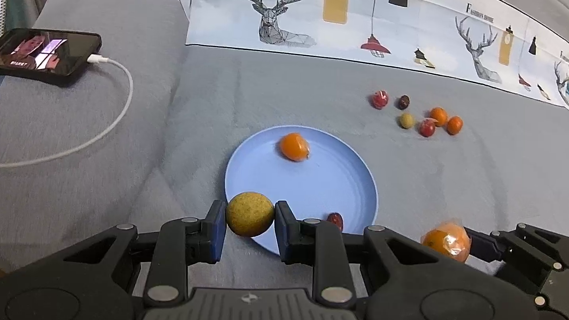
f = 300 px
Input: If the camera turned away from the phone by mistake, from which edge of the view would the phone leave, right or left?
Output: Left
Input: To swap the places of the phone and the small orange fruit at (293, 147), which way in the image must the small orange fruit at (293, 147) move, left or right?
Output: Left
